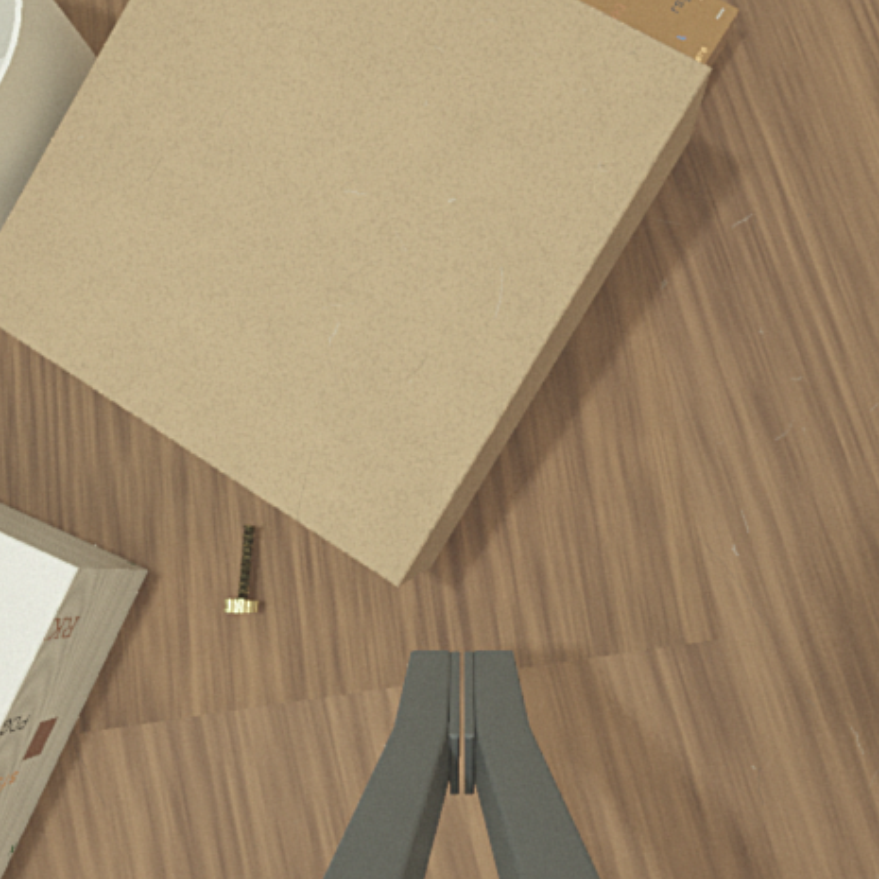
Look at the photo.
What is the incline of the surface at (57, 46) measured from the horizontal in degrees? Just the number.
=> 89
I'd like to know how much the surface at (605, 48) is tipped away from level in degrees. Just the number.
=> 9
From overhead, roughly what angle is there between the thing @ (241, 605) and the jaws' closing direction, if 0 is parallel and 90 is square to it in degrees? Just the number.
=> 87
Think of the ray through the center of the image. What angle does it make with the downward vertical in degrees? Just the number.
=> 12
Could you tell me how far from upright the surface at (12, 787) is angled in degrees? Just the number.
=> 0
